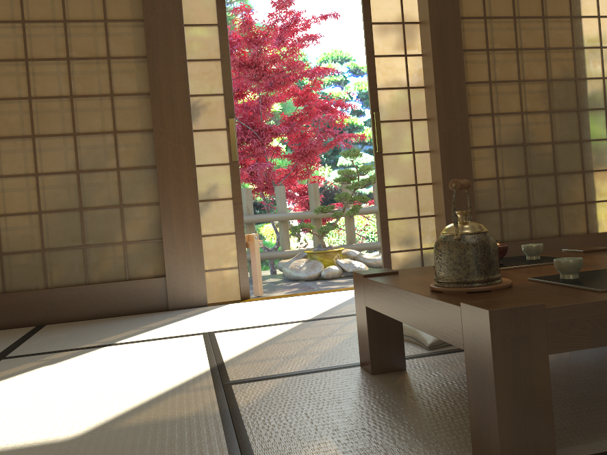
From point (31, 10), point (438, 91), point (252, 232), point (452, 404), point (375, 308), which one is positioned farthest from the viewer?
point (252, 232)

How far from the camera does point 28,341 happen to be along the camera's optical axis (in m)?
3.36

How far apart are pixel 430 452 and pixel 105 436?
0.91 meters

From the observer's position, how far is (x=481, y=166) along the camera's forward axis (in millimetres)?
4657

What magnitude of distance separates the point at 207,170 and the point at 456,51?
2054 millimetres

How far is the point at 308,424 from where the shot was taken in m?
1.67

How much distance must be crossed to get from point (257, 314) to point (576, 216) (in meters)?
2.82

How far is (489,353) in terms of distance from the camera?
1.25 metres

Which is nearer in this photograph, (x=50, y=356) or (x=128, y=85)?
(x=50, y=356)

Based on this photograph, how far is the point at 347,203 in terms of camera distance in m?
6.53

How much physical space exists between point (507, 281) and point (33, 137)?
3.41 meters

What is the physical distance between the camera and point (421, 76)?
467cm

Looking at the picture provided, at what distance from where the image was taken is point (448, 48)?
14.7 feet

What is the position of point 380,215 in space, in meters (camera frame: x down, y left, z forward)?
(-0.09, -0.58, 4.60)

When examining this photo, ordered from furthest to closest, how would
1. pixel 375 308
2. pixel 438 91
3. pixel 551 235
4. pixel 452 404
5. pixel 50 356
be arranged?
pixel 551 235
pixel 438 91
pixel 50 356
pixel 375 308
pixel 452 404

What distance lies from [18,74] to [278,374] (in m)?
2.93

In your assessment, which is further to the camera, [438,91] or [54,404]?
[438,91]

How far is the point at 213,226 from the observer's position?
436 cm

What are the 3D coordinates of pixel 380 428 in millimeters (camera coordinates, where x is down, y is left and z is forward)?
(527, -201, 1592)

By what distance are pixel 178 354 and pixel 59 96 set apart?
2210 millimetres

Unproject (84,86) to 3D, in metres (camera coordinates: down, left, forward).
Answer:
(-0.94, 1.46, 4.07)

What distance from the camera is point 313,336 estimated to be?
2.83 m

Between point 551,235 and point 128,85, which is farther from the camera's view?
point 551,235
